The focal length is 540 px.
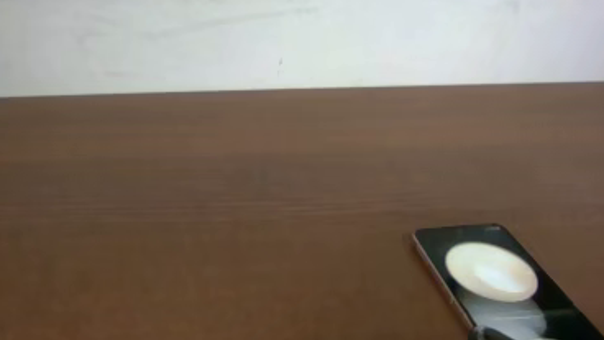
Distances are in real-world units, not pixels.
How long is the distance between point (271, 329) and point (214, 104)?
12.71 inches

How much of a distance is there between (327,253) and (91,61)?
355 millimetres

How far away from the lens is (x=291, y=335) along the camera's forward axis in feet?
1.04

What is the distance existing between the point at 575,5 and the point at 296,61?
1.076ft

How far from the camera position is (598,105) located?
656 mm

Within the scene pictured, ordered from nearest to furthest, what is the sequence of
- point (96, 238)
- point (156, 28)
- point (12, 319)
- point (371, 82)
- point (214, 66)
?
point (12, 319) → point (96, 238) → point (156, 28) → point (214, 66) → point (371, 82)

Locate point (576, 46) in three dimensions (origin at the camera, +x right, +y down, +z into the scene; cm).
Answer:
(32.5, -14.8, 69.2)

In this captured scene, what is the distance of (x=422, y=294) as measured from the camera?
36.2 cm

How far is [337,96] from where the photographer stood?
62.7cm

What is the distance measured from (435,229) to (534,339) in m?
0.11

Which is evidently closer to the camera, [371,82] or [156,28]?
[156,28]

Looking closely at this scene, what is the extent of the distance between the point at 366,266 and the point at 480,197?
0.14 m

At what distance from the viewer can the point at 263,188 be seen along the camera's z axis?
452 mm

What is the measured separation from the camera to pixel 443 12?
63.0cm

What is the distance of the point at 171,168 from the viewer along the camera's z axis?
1.522 feet

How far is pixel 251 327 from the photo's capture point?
0.32 m

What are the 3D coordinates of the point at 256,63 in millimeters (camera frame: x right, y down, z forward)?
(-53, -122, 610)

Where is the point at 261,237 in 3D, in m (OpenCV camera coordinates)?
(-0.031, 0.050, 0.395)

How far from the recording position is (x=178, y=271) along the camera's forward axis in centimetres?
35.4

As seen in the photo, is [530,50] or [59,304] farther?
[530,50]

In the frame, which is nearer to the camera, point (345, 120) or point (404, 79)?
point (345, 120)

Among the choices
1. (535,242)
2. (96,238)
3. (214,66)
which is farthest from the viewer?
(214,66)

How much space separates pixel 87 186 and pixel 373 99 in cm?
34.1
